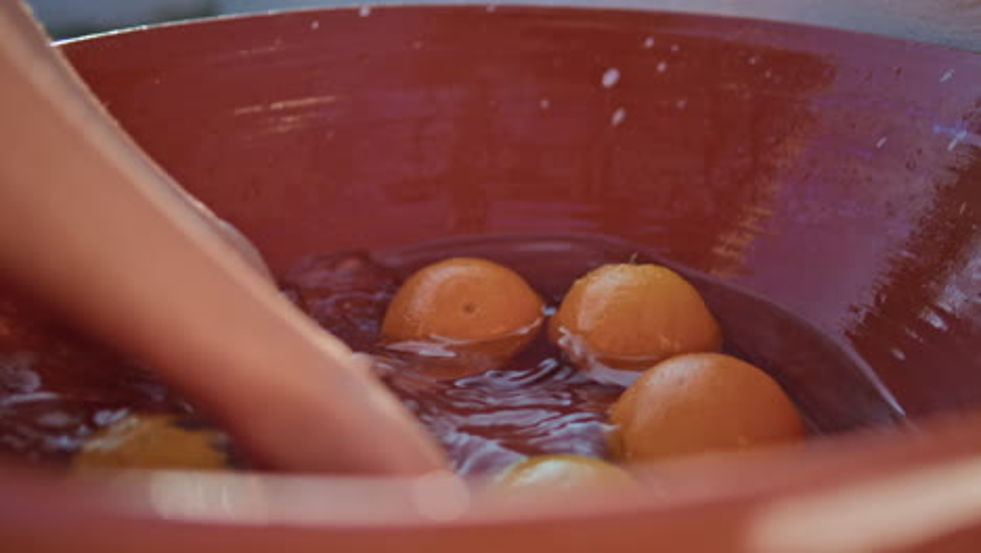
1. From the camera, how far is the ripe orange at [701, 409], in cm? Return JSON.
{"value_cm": 53.5}
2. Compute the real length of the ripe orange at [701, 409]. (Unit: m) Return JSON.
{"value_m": 0.071}
